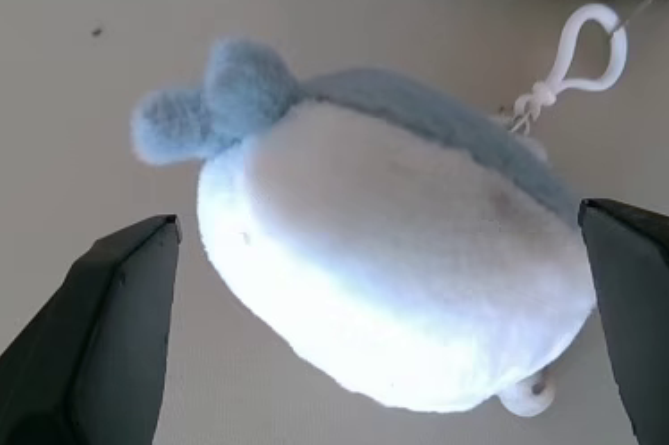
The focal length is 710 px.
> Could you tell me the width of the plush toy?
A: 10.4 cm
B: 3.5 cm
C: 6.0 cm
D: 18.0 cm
C
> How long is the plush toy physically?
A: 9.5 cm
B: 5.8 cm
A
